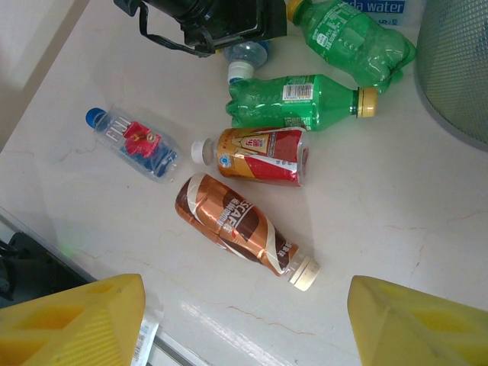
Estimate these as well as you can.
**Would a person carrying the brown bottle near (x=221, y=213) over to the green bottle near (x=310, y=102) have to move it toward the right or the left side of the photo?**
right

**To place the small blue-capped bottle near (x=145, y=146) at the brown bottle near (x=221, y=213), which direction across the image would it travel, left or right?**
right

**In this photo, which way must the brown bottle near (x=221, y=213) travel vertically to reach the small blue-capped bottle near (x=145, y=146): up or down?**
up

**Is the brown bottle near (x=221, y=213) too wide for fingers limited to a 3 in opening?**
no

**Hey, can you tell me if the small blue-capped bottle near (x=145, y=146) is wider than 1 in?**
yes

